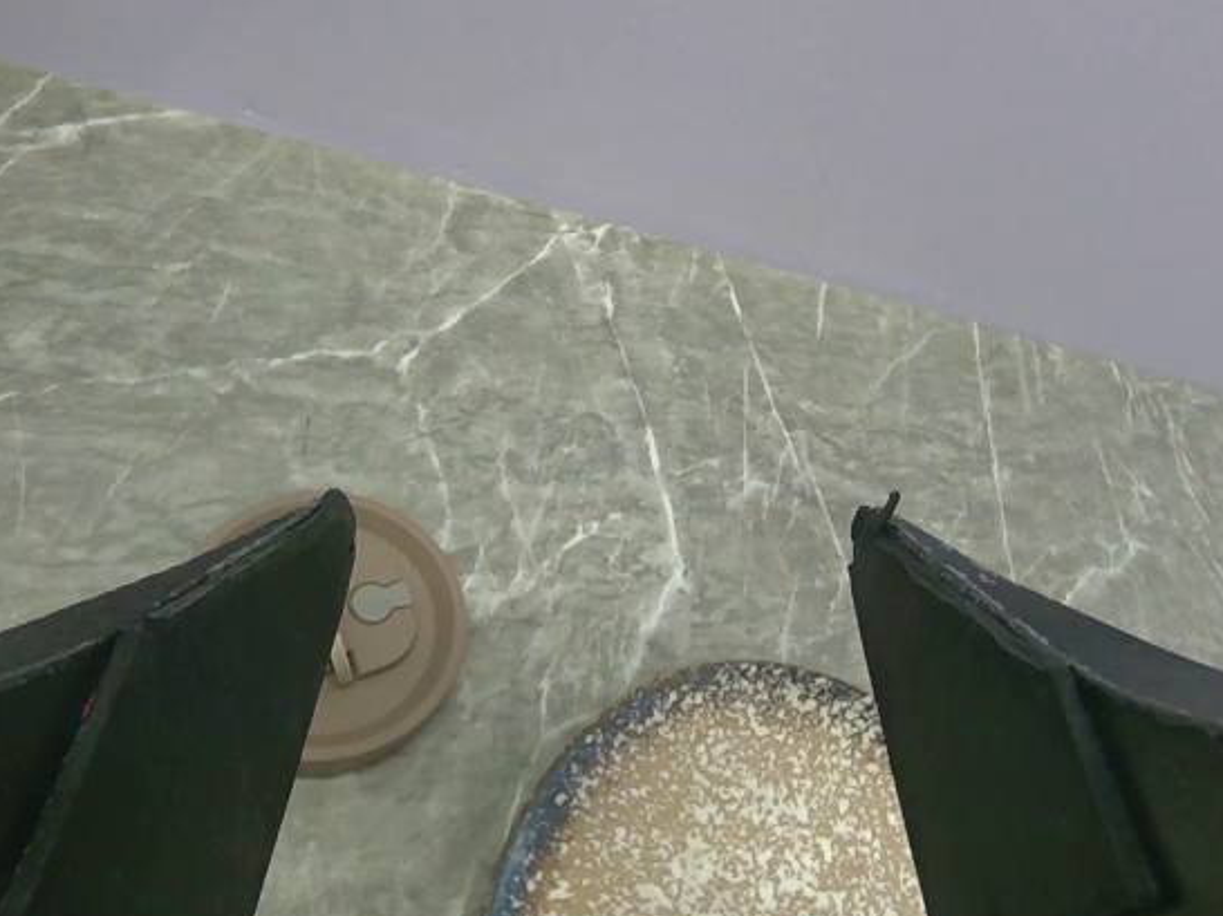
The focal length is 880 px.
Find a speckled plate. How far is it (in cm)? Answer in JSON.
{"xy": [722, 809], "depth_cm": 38.4}
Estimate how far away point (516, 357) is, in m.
0.498
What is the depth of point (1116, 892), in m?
0.067
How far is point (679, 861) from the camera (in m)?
0.364
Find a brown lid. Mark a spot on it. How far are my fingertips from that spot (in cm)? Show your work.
Where the fingertips would meet: at (598, 522), depth ≈ 14.9 cm
Brown lid: at (399, 646), depth ≈ 36.0 cm
Forward = object depth - fingertip depth = 36.0 - 14.9 = 21.1 cm
Right of the fingertips ≈ -9.0 cm
Down from the fingertips ≈ 7.6 cm
Straight-line distance = sqrt(forward^2 + right^2 + down^2) = sqrt(21.1^2 + (-9.0)^2 + 7.6^2) = 24.2 cm
